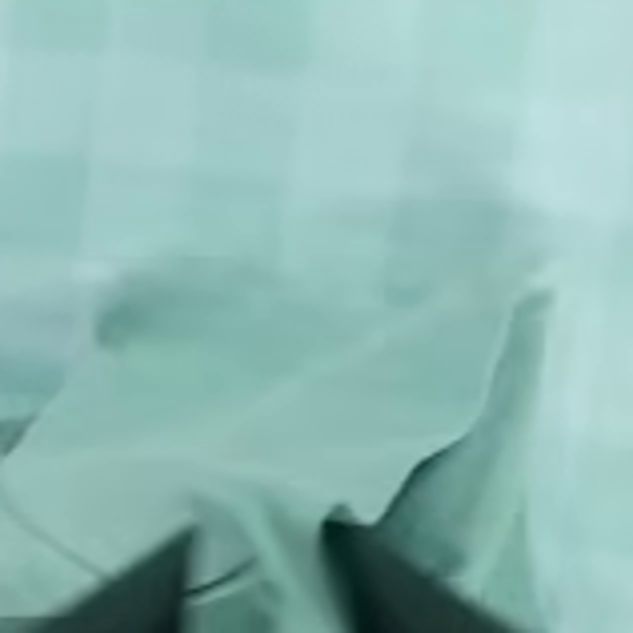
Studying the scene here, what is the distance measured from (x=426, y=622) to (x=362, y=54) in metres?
0.239

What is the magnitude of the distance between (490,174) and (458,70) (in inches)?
1.48

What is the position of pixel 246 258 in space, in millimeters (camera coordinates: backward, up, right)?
(-314, 20, -24)

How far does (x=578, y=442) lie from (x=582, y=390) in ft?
0.061

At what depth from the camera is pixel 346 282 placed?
31.8cm

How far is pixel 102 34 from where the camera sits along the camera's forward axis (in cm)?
34.0

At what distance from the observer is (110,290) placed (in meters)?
0.310

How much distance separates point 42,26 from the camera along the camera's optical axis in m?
0.341

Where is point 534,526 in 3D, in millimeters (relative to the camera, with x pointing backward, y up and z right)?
(-314, -72, 74)

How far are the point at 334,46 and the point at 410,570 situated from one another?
0.222 metres

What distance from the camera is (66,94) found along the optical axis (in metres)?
0.341

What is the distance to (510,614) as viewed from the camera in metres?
0.311

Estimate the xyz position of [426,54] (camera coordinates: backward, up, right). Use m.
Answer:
(-0.330, 0.091, 0.038)

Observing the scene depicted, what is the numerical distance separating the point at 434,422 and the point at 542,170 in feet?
0.319

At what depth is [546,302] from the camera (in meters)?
0.326

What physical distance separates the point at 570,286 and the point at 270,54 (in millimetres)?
135

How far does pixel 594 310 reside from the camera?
0.329 meters

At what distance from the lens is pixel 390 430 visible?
30.2 centimetres
